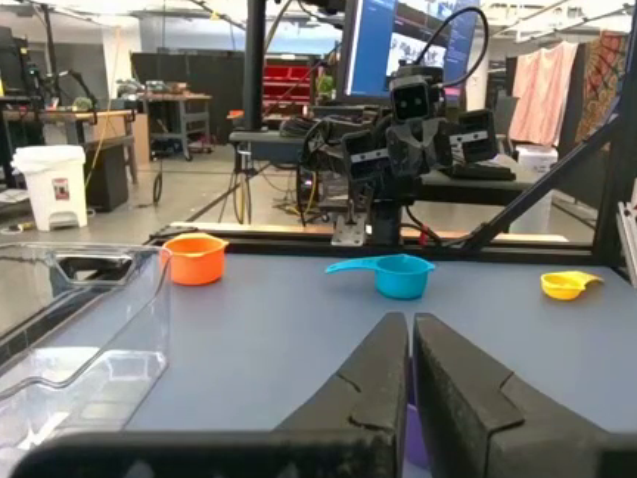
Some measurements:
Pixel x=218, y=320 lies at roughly 21.5 in from the camera.
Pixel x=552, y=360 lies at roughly 17.9 in from the camera.
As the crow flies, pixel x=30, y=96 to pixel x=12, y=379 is 190.3 in.
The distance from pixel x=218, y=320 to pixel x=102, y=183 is 179.2 in.
